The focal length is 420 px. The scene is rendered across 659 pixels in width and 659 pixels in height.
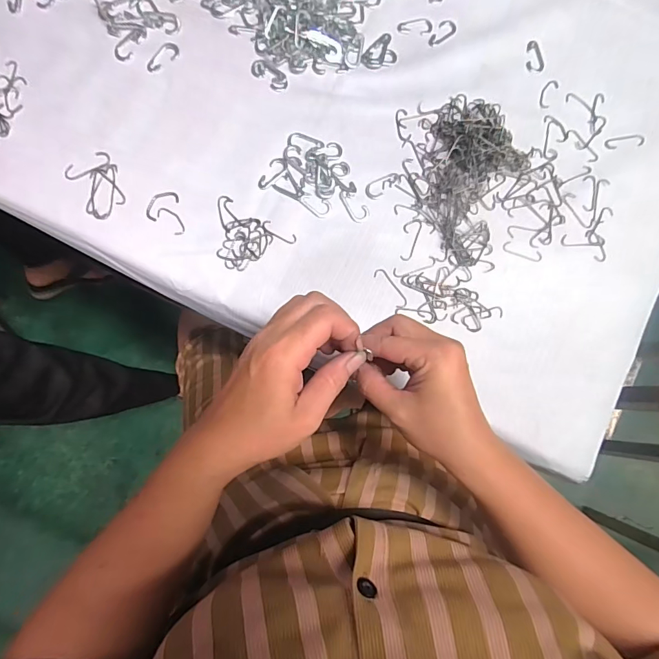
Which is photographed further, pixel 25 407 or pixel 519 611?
pixel 25 407

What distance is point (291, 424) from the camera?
0.827ft

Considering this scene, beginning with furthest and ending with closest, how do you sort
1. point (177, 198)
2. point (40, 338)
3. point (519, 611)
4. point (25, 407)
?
1. point (40, 338)
2. point (25, 407)
3. point (177, 198)
4. point (519, 611)

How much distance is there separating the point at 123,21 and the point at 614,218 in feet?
1.74

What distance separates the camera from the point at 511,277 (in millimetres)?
414

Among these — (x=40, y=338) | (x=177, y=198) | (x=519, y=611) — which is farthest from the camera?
(x=40, y=338)

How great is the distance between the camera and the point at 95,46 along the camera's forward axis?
0.42 meters

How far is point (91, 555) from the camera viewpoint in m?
0.27

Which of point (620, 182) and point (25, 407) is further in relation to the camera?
point (25, 407)

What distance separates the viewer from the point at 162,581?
0.898ft

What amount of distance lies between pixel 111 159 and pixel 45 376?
0.47 meters

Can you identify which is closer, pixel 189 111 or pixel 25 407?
pixel 189 111

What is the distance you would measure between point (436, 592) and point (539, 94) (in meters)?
0.47

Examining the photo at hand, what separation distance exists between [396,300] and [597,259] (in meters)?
0.20

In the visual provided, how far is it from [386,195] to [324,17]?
0.20 m

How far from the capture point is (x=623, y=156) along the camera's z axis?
1.427 ft

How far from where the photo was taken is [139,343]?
1095 mm

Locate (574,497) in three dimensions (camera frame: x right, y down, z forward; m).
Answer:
(0.720, 0.494, 1.240)

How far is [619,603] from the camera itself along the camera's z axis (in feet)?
0.89

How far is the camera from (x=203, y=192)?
0.41m

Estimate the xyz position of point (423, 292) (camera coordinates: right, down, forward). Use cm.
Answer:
(9.1, -3.5, 40.9)

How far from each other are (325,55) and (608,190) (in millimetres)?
318

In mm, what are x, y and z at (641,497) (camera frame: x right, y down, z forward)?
(885, 476, 1199)
